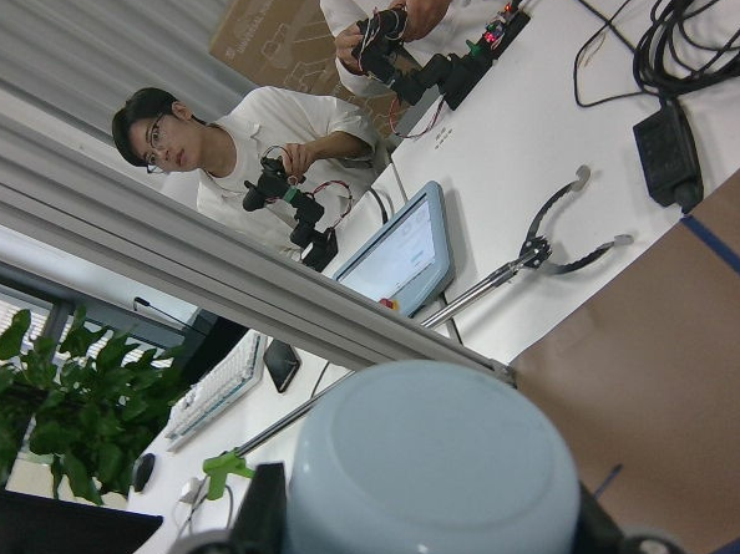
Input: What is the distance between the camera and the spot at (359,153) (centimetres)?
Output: ~144.6 centimetres
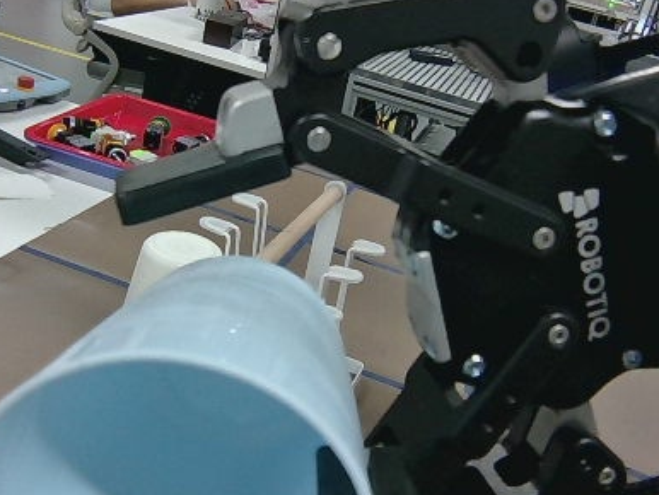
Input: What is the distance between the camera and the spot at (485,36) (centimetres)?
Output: ~16.6 centimetres
